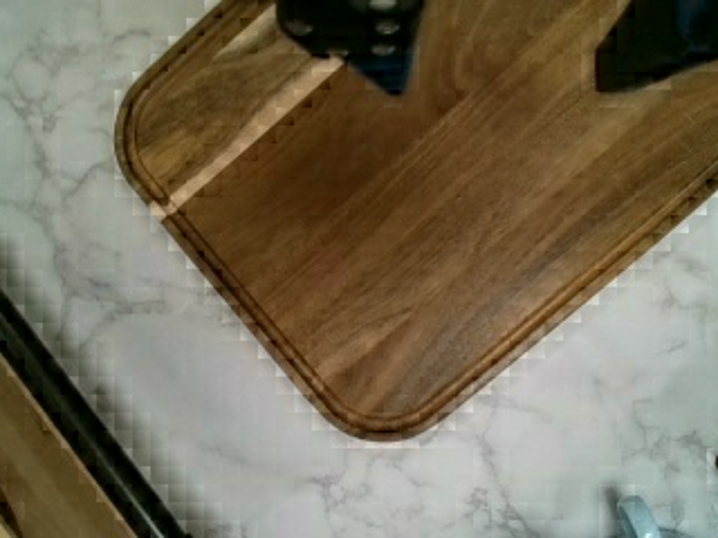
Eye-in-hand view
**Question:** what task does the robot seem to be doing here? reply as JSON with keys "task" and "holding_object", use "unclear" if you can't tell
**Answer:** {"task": "unclear", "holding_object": false}

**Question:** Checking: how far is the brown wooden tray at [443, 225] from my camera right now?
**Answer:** About 454 mm.

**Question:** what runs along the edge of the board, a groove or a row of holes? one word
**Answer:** Groove

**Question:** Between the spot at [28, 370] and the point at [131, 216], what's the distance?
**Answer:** About 135 mm.

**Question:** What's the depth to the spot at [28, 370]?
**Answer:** About 398 mm.

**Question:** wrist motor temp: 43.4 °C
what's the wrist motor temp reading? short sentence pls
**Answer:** The wrist motor temperature reads 43.4 °C.

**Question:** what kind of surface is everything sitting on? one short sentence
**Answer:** It's a pale surface with grey marble-like veins.

